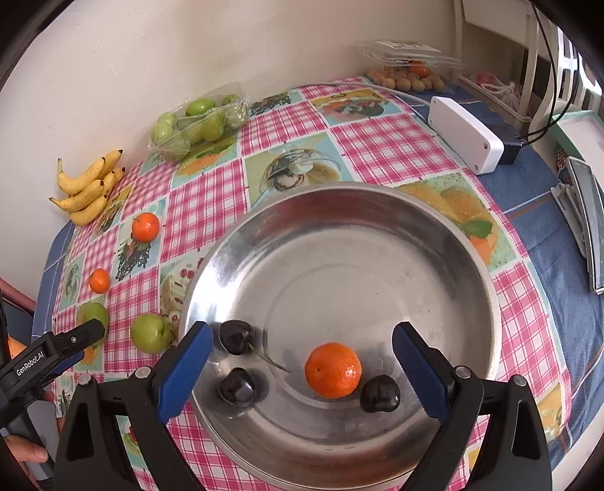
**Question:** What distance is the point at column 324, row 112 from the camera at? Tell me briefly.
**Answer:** Approximately 29.6cm.

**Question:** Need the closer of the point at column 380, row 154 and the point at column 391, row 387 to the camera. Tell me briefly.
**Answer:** It looks like the point at column 391, row 387 is nearer.

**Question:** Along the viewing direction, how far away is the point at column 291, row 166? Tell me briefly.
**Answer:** The depth is 25.8cm.

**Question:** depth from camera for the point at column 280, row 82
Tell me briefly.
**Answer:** Close to 35.9cm.

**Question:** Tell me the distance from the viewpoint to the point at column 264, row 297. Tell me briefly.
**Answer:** It's about 19.2cm away.

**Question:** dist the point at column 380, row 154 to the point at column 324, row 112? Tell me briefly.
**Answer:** 12.7cm

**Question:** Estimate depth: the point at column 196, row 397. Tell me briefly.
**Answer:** I'd estimate 13.5cm.

